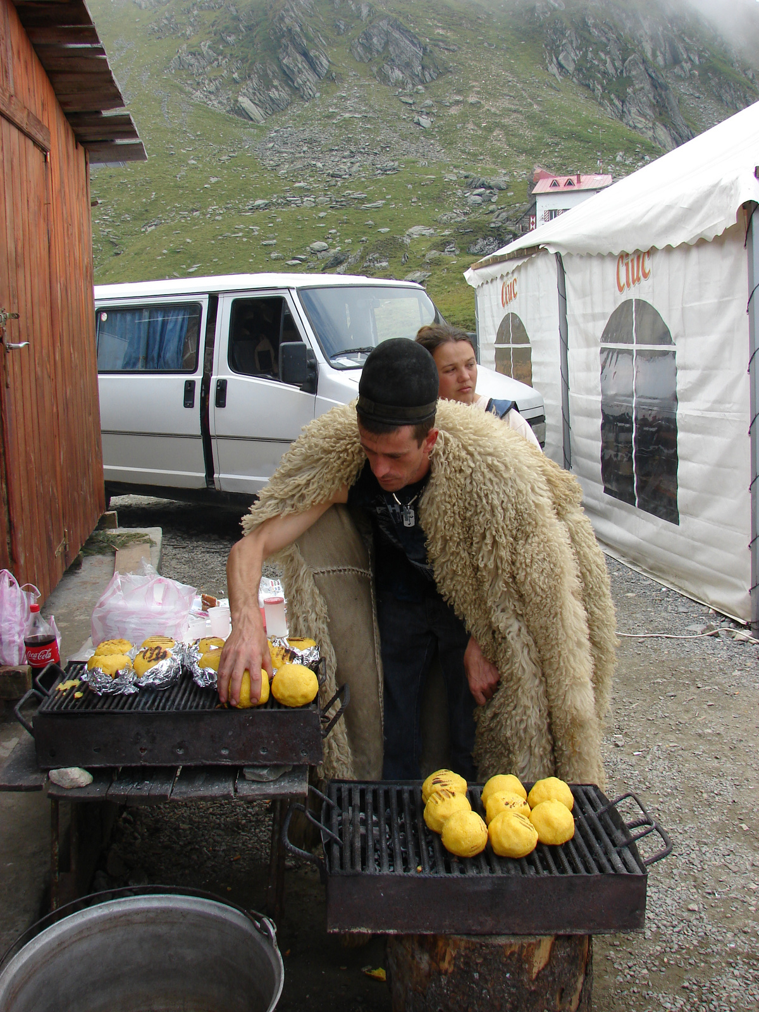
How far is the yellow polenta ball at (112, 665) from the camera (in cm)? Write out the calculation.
Opposite edges: (87, 667), (132, 664)
True size ≈ 12.2 cm
Size in the image = √((132 − 87)² + (667 − 664)²) = 45 px
Focal length ≈ 770 px
Depth = focal length × true size ÷ size in the image = 770 × 12.2 ÷ 45 = 208.8 cm
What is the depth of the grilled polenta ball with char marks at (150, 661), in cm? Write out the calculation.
Opposite edges: (135, 672), (167, 649)
True size ≈ 11.3 cm
Size in the image = √((167 − 135)² + (672 − 649)²) = 39 px
Depth = focal length × true size ÷ size in the image = 770 × 11.3 ÷ 39 = 223.1 cm
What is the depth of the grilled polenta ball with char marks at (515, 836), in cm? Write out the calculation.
Opposite edges: (488, 834), (537, 834)
True size ≈ 11.6 cm
Size in the image = 537 − 488 = 49 px
Depth = focal length × true size ÷ size in the image = 770 × 11.6 ÷ 49 = 182.3 cm
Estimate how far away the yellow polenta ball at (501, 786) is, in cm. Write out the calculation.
Opposite edges: (481, 796), (524, 788)
True size ≈ 11.6 cm
Size in the image = √((524 − 481)² + (796 − 788)²) = 44 px
Depth = focal length × true size ÷ size in the image = 770 × 11.6 ÷ 44 = 203.0 cm
